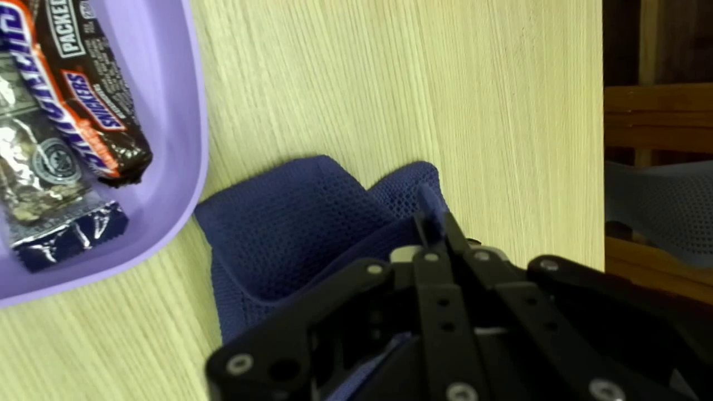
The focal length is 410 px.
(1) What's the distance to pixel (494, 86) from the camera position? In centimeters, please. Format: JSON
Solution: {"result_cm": 37.4}
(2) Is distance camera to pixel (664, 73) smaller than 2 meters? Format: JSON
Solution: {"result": true}
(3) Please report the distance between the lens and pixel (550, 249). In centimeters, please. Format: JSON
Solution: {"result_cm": 49.2}
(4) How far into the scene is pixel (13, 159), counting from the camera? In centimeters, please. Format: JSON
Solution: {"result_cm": 17.1}
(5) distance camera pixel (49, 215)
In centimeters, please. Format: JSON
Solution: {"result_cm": 18.6}
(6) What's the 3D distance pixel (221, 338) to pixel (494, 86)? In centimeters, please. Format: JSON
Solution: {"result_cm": 30.8}
